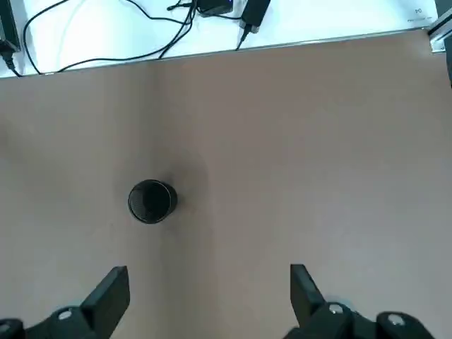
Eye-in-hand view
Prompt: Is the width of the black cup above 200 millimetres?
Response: no

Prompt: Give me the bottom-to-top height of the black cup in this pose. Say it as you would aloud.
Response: eighty-one millimetres

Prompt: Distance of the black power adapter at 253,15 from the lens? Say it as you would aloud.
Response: six hundred sixty-four millimetres

